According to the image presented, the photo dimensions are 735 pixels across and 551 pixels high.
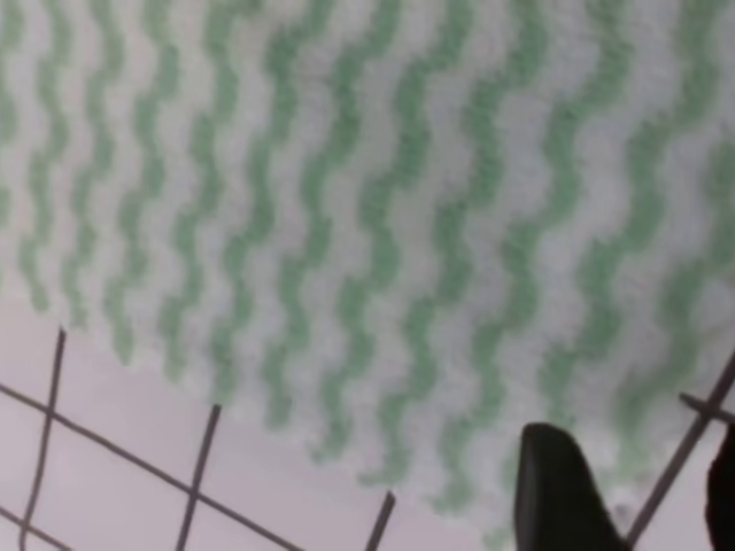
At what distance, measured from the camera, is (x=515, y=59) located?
0.14 meters

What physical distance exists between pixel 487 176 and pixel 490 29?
0.03 meters

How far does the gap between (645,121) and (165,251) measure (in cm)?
11.6

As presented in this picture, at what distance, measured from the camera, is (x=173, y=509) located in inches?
8.34

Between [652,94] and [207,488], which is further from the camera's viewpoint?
[207,488]

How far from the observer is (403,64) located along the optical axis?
14.6cm

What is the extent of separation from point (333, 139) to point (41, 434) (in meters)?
0.14

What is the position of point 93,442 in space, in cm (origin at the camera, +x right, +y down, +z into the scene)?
(-7.9, 4.4, 21.4)

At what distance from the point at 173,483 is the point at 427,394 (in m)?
0.09

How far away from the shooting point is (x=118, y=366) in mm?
199

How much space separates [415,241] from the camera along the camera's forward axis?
155 millimetres

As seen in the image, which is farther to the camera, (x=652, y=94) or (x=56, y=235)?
(x=56, y=235)

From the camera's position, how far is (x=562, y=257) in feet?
0.47

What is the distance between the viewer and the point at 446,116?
0.14 meters

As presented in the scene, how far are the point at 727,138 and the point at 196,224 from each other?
0.12m

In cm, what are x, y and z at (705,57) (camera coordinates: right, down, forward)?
(6.2, -4.2, 12.5)

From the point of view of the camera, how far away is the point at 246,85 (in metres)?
0.16

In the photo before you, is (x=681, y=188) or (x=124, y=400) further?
(x=124, y=400)

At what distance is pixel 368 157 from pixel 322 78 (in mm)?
20

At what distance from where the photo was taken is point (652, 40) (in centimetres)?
12.7

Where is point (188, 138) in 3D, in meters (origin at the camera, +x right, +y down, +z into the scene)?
(-0.040, -0.038, 0.169)
